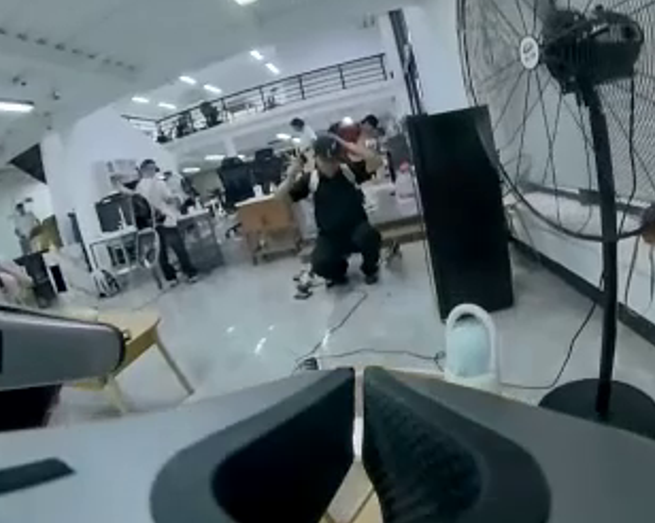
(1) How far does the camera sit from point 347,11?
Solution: 10 feet.
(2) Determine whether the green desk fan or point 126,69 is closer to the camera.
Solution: Not in view.
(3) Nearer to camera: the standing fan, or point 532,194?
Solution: The standing fan.
